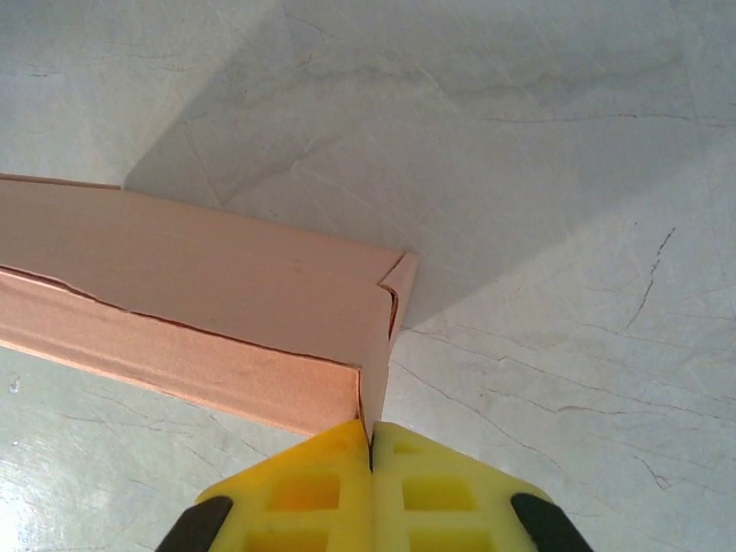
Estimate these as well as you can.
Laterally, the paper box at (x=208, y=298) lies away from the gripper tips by 4.0 centimetres left.
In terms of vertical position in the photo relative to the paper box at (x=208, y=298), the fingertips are further down.
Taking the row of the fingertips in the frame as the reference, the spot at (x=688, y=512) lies below it.
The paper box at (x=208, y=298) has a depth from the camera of 11.2 centimetres.
